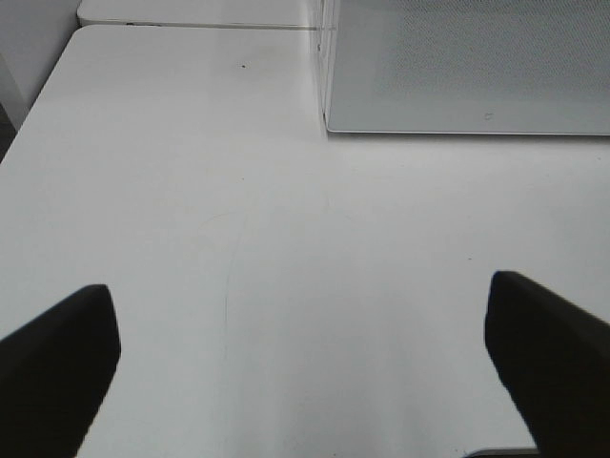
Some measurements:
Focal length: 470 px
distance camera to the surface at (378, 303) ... 41.2 centimetres
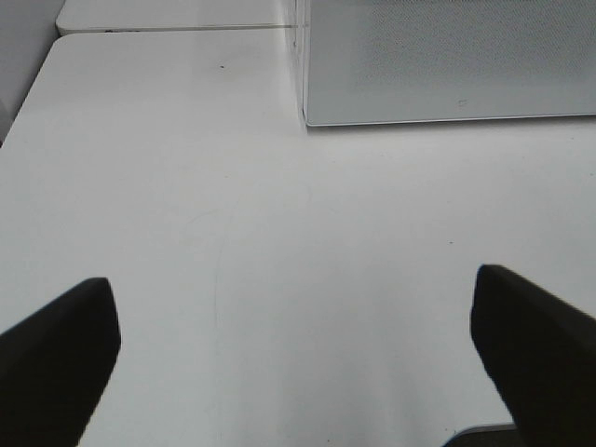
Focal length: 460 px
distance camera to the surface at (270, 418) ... 33.1 centimetres
